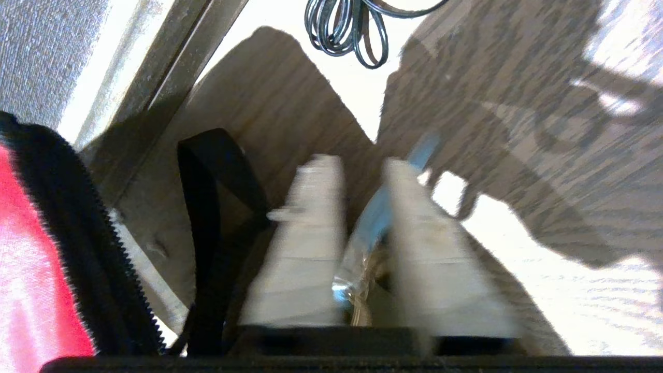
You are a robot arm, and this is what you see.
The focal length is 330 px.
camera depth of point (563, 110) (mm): 178
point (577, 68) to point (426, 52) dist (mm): 76
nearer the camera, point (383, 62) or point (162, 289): point (383, 62)
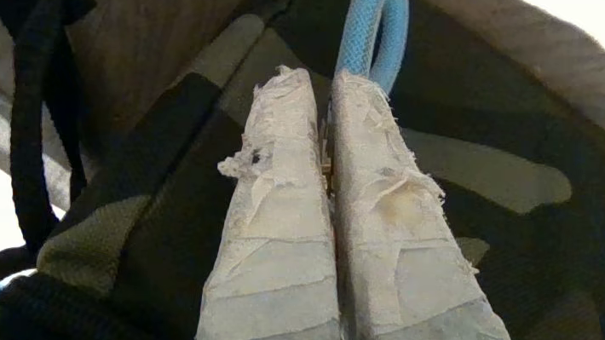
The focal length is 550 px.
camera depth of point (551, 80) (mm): 210
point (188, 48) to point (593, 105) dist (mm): 167
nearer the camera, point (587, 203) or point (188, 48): point (587, 203)
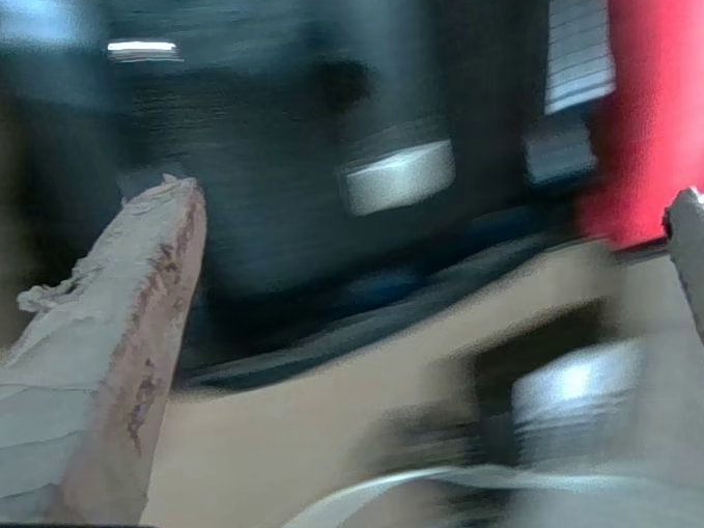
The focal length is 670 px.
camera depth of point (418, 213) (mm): 291
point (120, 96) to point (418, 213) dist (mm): 130
